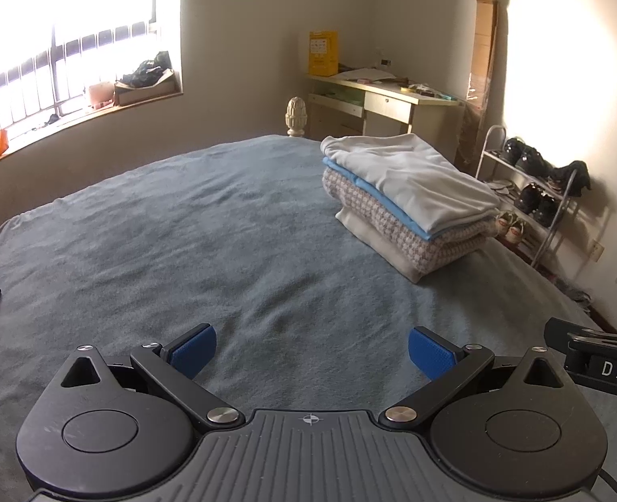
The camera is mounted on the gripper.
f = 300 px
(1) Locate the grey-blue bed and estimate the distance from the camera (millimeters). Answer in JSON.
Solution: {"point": [190, 242], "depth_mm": 540}
